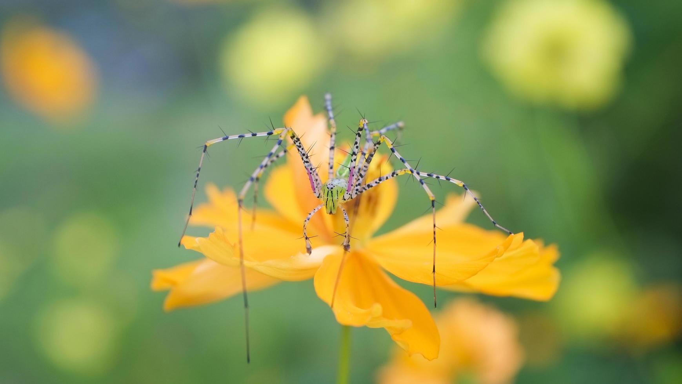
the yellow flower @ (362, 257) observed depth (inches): 4.7
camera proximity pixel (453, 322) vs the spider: spider
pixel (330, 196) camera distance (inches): 4.7
